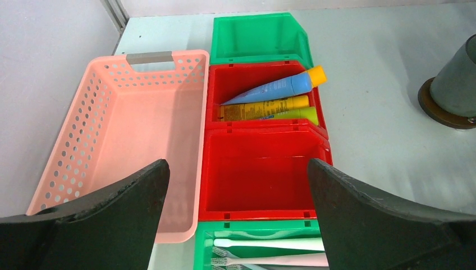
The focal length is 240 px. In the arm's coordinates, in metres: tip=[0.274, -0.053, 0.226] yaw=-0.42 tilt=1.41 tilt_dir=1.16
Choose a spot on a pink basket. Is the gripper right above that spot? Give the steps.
Pink basket: pixel (134, 124)
Going straight down, the gripper lands at: (248, 216)
Gap right in the image ≈ -0.206 m
Gap up in the image ≈ 0.183 m
Image right, in the arm's axes = (cos(yaw), sin(yaw)) = (cos(-0.42), sin(-0.42)) = (0.913, -0.408)
Image up, in the arm's axes = (-sin(yaw), cos(yaw)) = (0.408, 0.913)
Move = gap right × image right + gap up × image up = -0.206 × (0.913, -0.408) + 0.183 × (0.408, 0.913) = (-0.113, 0.251) m
Goal = tip + move = (0.274, -0.053) + (-0.113, 0.251) = (0.161, 0.198) m
Length of the move = √((-0.113)² + 0.251²) = 0.275 m
Lined up (within 0.02 m)? 0.275 ≥ 0.02, so no
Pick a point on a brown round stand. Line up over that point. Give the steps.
Brown round stand: pixel (457, 122)
Going straight down, the gripper lands at: (248, 216)
Gap right in the image ≈ 0.316 m
Gap up in the image ≈ 0.142 m
Image right, in the arm's axes = (cos(yaw), sin(yaw)) = (cos(-0.42), sin(-0.42)) = (0.913, -0.408)
Image up, in the arm's axes = (-sin(yaw), cos(yaw)) = (0.408, 0.913)
Move = gap right × image right + gap up × image up = 0.316 × (0.913, -0.408) + 0.142 × (0.408, 0.913) = (0.346, 0.001) m
Goal = tip + move = (0.274, -0.053) + (0.346, 0.001) = (0.620, -0.052) m
Length of the move = √(0.346² + 0.001²) = 0.346 m
Lined up before the move (within 0.02 m)? 0.346 ≥ 0.02, so no
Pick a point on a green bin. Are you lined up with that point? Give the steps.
Green bin: pixel (255, 39)
Going straight down, the gripper lands at: (248, 216)
Gap right in the image ≈ 0.018 m
Gap up in the image ≈ 0.349 m
Image right, in the arm's axes = (cos(yaw), sin(yaw)) = (cos(-0.42), sin(-0.42)) = (0.913, -0.408)
Image up, in the arm's axes = (-sin(yaw), cos(yaw)) = (0.408, 0.913)
Move = gap right × image right + gap up × image up = 0.018 × (0.913, -0.408) + 0.349 × (0.408, 0.913) = (0.159, 0.311) m
Goal = tip + move = (0.274, -0.053) + (0.159, 0.311) = (0.433, 0.258) m
Length of the move = √(0.159² + 0.311²) = 0.349 m
Lined up (within 0.02 m)? 0.349 ≥ 0.02, so no
